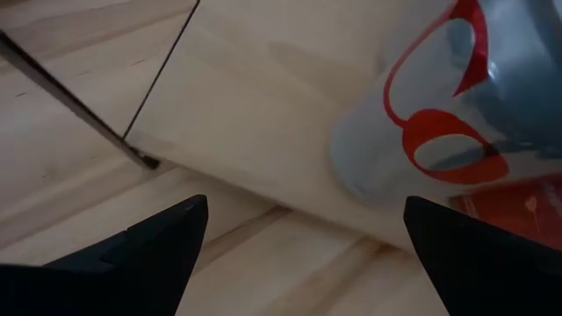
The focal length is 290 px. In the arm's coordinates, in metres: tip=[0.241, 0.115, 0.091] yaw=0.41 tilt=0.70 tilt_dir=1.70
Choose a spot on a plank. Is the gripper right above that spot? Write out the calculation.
Plank: pixel (262, 96)
Going straight down, the gripper lands at: (266, 231)
Error right in the image: about -0.011 m
Error up in the image: about 0.079 m
Image right, in the arm's axes = (cos(yaw), sin(yaw)) = (cos(0.41), sin(0.41)) = (0.917, 0.399)
Image up, in the arm's axes = (-sin(yaw), cos(yaw)) = (-0.399, 0.917)
Move = error right * image right + error up * image up = -0.011 * (0.917, 0.399) + 0.079 * (-0.399, 0.917) = (-0.042, 0.068) m
Goal = tip + move = (0.241, 0.115) + (-0.042, 0.068) = (0.199, 0.183) m
Distance to move = sqrt((-0.042)^2 + 0.068^2) = 0.080 m
Lined up (within 0.02 m)? 0.080 >= 0.02, so no
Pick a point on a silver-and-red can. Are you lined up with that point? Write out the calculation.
Silver-and-red can: pixel (440, 114)
Going straight down, the gripper lands at: (266, 231)
Error right in the image: about 0.042 m
Error up in the image: about 0.032 m
Image right, in the arm's axes = (cos(yaw), sin(yaw)) = (cos(0.41), sin(0.41)) = (0.917, 0.399)
Image up, in the arm's axes = (-sin(yaw), cos(yaw)) = (-0.399, 0.917)
Move = error right * image right + error up * image up = 0.042 * (0.917, 0.399) + 0.032 * (-0.399, 0.917) = (0.026, 0.046) m
Goal = tip + move = (0.241, 0.115) + (0.026, 0.046) = (0.267, 0.161) m
Distance to move = sqrt(0.026^2 + 0.046^2) = 0.053 m
Lined up (within 0.02 m)? 0.053 >= 0.02, so no
